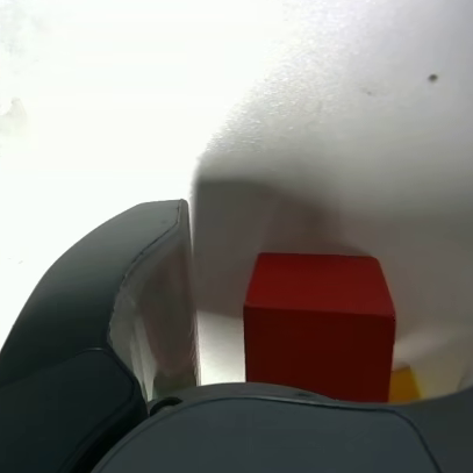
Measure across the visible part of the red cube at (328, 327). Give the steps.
Real size ≈ 3.7 cm
Endpoints: (245, 324), (394, 330)
Size in the image = √((394 - 245)² + (330 - 324)²) = 149 px
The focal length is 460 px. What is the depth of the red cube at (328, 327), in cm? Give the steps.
Depth = focal length · real size / size in the image = 460 · 3.7 / 149 = 11.4 cm
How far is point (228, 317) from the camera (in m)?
0.173
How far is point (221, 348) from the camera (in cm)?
17.9
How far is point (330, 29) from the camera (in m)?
0.129
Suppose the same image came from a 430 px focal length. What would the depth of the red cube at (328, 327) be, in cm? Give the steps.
Depth = focal length · real size / size in the image = 430 · 3.7 / 149 = 10.7 cm
